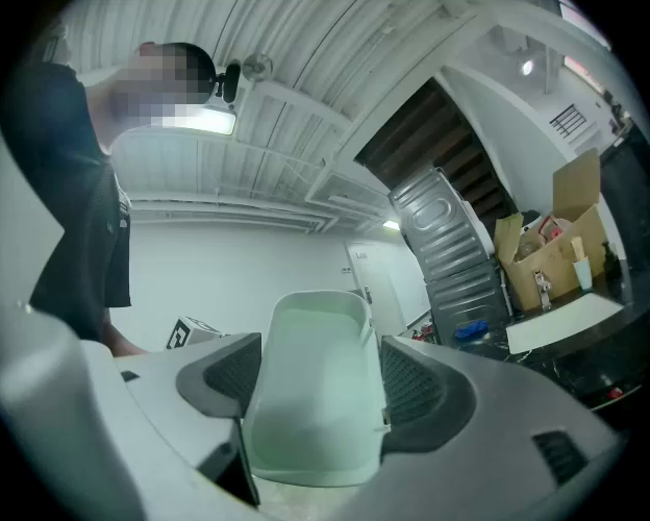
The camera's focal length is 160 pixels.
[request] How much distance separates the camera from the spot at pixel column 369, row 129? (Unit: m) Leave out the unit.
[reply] 1.266
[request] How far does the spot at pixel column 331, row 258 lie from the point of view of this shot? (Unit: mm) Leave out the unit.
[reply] 2697
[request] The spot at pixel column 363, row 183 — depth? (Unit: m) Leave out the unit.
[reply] 2.035
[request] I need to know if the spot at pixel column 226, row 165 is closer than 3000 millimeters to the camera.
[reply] yep
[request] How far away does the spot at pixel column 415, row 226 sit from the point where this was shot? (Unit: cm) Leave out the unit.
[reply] 113.6
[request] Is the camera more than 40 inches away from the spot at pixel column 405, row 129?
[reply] yep
